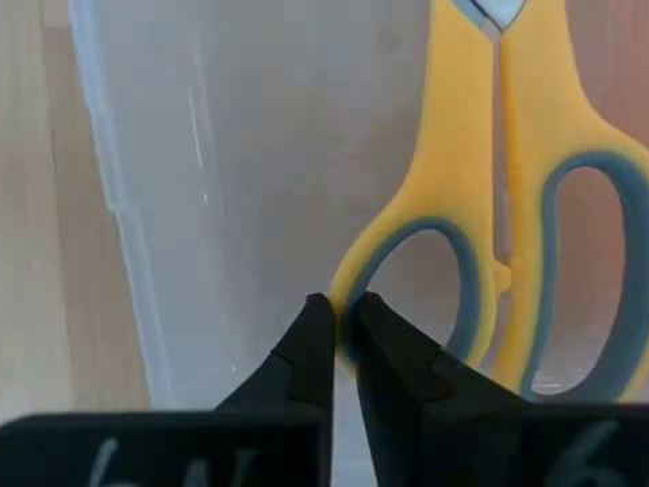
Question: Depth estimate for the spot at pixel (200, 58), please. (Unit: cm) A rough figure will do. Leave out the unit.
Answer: 13

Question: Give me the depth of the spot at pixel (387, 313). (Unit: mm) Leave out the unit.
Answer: 95

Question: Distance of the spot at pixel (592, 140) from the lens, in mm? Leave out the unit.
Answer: 98

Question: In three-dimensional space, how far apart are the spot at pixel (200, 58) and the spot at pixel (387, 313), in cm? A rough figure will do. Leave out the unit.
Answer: 9

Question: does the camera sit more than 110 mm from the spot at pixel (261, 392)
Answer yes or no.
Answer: No.

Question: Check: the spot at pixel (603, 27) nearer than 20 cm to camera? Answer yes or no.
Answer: Yes.

